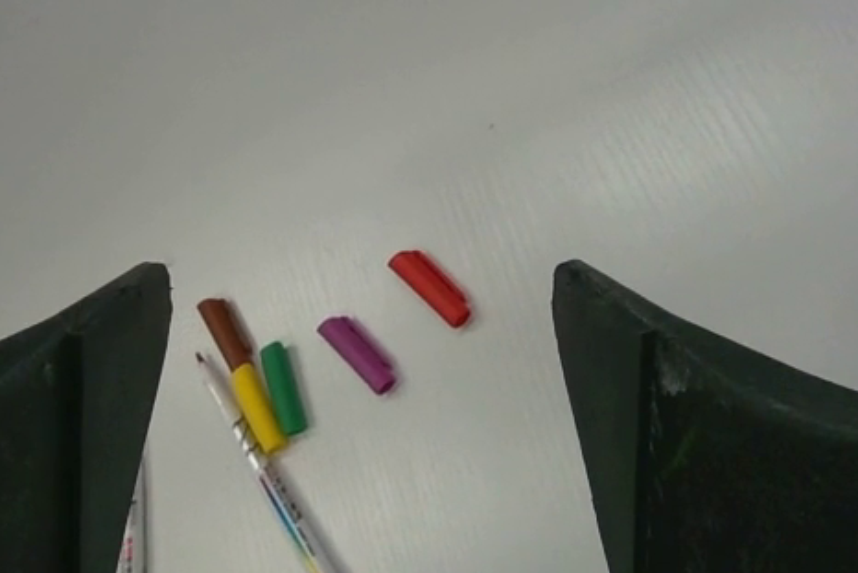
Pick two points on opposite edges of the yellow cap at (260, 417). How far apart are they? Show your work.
True size ≈ 4.3 cm
Opposite edges: (238, 367), (276, 451)
Size in the image = √((276 − 238)² + (451 − 367)²) = 92 px
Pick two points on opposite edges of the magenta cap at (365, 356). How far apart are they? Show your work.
True size ≈ 4.1 cm
Opposite edges: (330, 319), (393, 386)
Size in the image = √((393 − 330)² + (386 − 319)²) = 92 px
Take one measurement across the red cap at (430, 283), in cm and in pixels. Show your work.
True size ≈ 4.2 cm
Opposite edges: (399, 252), (467, 320)
Size in the image = √((467 − 399)² + (320 − 252)²) = 96 px
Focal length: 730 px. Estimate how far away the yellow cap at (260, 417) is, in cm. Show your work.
Depth = focal length × true size ÷ size in the image = 730 × 4.3 ÷ 92 = 34.1 cm
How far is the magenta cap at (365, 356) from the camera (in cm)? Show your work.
Depth = focal length × true size ÷ size in the image = 730 × 4.1 ÷ 92 = 32.5 cm
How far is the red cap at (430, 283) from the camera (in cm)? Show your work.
Depth = focal length × true size ÷ size in the image = 730 × 4.2 ÷ 96 = 31.9 cm
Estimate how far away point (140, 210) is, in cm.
40.9
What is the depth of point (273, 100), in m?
0.39
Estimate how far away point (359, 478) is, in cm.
30.9
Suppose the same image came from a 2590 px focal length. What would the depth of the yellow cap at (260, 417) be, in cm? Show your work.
Depth = focal length × true size ÷ size in the image = 2590 × 4.3 ÷ 92 = 121.1 cm
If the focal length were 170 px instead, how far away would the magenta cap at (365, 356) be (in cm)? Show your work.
Depth = focal length × true size ÷ size in the image = 170 × 4.1 ÷ 92 = 7.6 cm
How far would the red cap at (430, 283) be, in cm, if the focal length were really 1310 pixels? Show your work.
Depth = focal length × true size ÷ size in the image = 1310 × 4.2 ÷ 96 = 57.3 cm
